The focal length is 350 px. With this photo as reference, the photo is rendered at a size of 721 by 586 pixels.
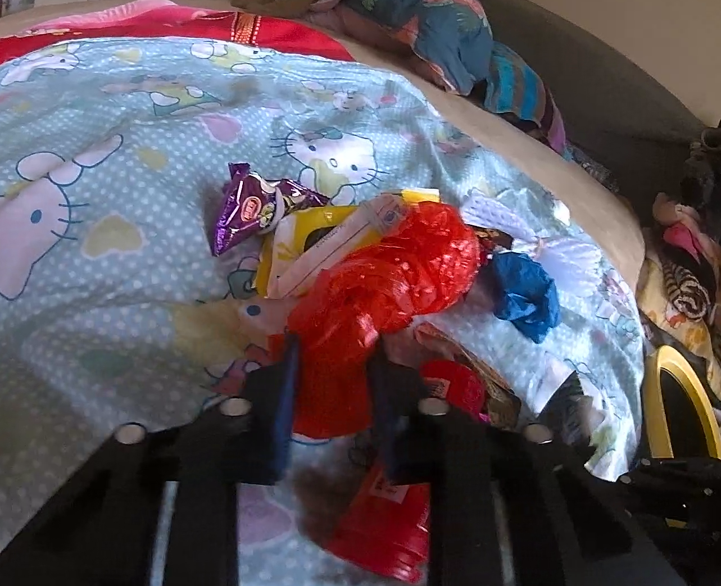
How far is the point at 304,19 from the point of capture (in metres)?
1.130

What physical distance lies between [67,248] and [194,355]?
0.086 m

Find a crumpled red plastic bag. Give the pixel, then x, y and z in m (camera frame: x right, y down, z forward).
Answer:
[385, 273], at (0.009, -0.007, 0.127)

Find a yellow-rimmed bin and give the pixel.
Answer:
(683,402)

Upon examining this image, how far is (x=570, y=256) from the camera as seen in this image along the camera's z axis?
270 mm

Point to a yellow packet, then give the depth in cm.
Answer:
[305,245], 17.3 cm

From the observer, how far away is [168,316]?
12.8 centimetres

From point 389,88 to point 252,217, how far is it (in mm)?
420

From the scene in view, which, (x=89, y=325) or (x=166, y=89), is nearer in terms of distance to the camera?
(x=89, y=325)

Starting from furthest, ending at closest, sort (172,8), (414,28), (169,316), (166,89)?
(414,28)
(172,8)
(166,89)
(169,316)

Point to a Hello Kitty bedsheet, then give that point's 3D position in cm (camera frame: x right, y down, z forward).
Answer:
(47, 172), at (-16.9, -6.1, 12.1)

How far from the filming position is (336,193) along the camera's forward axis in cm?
25.7

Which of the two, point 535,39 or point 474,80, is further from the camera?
point 535,39

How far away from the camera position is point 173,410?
105 millimetres

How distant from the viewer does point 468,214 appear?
28.4 centimetres

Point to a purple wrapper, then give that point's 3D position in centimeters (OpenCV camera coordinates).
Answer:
(245,206), at (-6.0, -4.5, 16.9)

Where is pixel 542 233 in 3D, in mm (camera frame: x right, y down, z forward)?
(196, -59, 331)

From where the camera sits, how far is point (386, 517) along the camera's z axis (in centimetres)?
9.2

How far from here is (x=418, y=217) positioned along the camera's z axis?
0.503 ft

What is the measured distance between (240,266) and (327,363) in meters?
0.086

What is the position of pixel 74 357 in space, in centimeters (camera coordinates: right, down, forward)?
(-10.9, 2.9, 9.8)
